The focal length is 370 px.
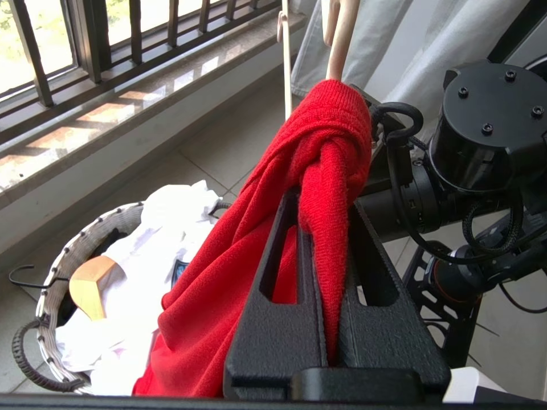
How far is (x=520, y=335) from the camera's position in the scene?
127.0 cm

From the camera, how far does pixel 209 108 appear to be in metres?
1.317

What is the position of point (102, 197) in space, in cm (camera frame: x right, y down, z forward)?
(-49.8, -2.3, 109.6)

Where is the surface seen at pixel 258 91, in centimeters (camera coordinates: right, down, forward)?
(-6.0, -47.6, 156.8)

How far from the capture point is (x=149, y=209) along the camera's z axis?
745mm

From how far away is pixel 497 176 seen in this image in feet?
0.746

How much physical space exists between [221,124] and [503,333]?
4.147 ft

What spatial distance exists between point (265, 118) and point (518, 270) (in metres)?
1.126

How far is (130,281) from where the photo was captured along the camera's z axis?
0.688 m

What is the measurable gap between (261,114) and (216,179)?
1.288ft

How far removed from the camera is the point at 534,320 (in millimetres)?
1326

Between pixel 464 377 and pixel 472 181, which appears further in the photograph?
pixel 464 377

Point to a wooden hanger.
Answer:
[90,285]

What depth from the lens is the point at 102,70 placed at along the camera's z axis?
3.093 feet

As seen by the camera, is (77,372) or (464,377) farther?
(77,372)

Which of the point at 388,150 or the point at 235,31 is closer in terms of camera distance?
the point at 388,150

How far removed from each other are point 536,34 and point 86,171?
140.6 centimetres

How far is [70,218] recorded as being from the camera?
1.033 metres
